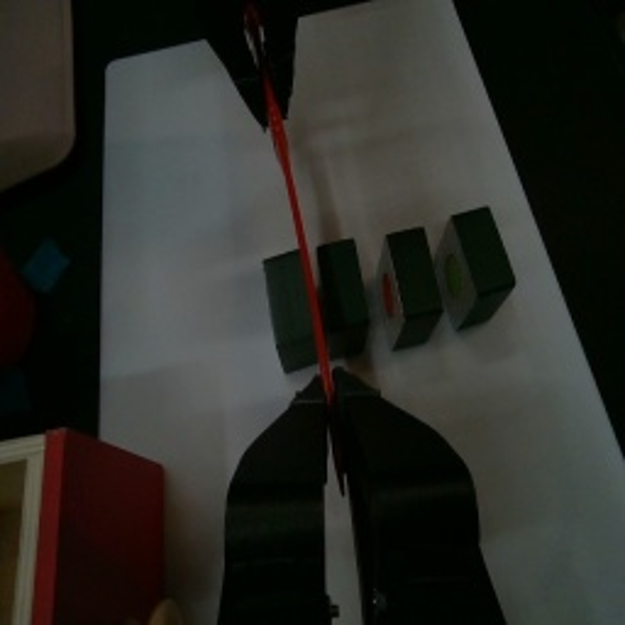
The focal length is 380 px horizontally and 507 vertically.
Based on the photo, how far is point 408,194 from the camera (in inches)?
8.93

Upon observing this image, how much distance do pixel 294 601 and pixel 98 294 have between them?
201 millimetres

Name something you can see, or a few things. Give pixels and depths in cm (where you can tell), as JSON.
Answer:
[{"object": "white board", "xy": [196, 223], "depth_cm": 23.1}, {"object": "sushi roll", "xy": [345, 294], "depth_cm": 17.0}, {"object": "thin red knife", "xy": [291, 198]}]

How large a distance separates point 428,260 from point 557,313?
8.3 centimetres

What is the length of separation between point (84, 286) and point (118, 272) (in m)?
0.021

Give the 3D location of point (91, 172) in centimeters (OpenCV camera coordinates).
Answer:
(-14.9, -7.1, 25.0)

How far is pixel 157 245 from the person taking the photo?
22.8cm

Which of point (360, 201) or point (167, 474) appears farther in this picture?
point (360, 201)

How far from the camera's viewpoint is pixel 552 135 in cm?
23.3

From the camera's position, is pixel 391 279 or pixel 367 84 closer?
pixel 391 279

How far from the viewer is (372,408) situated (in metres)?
0.099

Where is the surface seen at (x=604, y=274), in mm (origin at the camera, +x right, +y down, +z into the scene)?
(156, -16, 200)

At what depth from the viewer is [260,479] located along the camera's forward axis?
75 mm

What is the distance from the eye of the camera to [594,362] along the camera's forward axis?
186mm

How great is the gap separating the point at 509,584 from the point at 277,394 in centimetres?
12.1

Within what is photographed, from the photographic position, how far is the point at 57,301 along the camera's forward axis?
0.219 metres

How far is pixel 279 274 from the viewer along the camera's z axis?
181 mm

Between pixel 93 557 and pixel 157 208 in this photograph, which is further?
pixel 157 208
